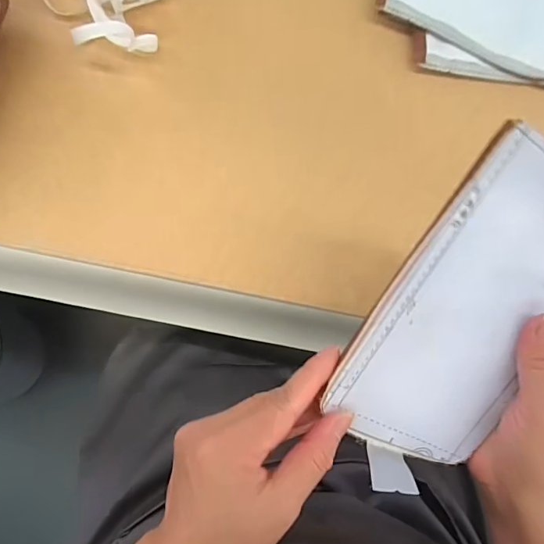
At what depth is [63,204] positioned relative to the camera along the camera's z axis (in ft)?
1.227

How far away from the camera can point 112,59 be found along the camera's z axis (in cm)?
40.7

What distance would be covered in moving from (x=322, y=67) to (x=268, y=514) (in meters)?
0.351

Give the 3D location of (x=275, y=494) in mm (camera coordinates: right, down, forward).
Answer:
(2, 116, 222)

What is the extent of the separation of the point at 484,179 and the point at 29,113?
1.148 ft

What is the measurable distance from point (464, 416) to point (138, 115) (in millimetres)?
342

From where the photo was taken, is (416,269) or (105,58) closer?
(416,269)

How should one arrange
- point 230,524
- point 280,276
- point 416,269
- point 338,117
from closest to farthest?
point 230,524 → point 416,269 → point 280,276 → point 338,117

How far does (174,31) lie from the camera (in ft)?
1.355

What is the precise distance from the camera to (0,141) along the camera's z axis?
38.1cm

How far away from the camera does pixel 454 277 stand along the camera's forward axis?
24.1 centimetres

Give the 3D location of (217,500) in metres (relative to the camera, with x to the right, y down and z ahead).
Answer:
(-0.026, 0.111, 0.207)

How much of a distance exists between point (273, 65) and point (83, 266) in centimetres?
22.7

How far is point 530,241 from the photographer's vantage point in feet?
0.797

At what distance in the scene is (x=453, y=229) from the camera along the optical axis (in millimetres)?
231

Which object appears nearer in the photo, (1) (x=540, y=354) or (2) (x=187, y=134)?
(1) (x=540, y=354)

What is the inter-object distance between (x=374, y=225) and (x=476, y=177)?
0.137m

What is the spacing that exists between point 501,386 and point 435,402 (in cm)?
4.2

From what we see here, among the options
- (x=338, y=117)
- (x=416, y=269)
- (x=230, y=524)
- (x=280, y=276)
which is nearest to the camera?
(x=230, y=524)

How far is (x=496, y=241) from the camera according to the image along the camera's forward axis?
0.782 feet

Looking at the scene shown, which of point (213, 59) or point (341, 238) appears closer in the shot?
point (341, 238)

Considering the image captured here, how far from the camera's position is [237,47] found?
0.408 meters

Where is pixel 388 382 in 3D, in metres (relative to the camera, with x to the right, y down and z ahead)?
(0.068, 0.065, 0.255)
